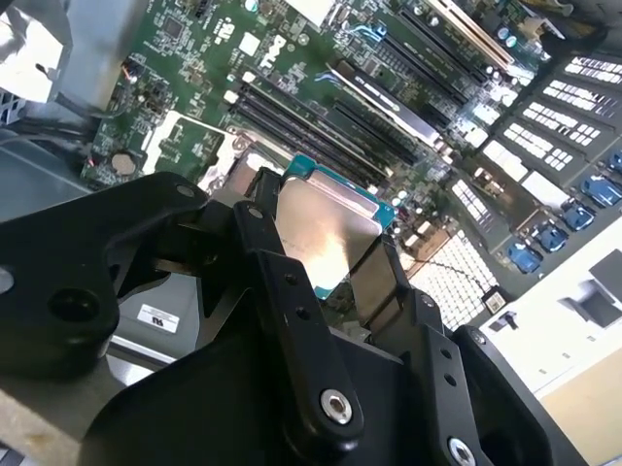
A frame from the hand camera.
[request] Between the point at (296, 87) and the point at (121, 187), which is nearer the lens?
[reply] The point at (121, 187).
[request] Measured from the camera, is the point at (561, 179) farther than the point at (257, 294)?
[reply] Yes.
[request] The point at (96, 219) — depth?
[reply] 7.9 cm.
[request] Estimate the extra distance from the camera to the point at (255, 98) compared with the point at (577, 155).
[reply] 6.6 cm.
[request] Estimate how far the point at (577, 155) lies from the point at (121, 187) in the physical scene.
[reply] 27.3 cm.
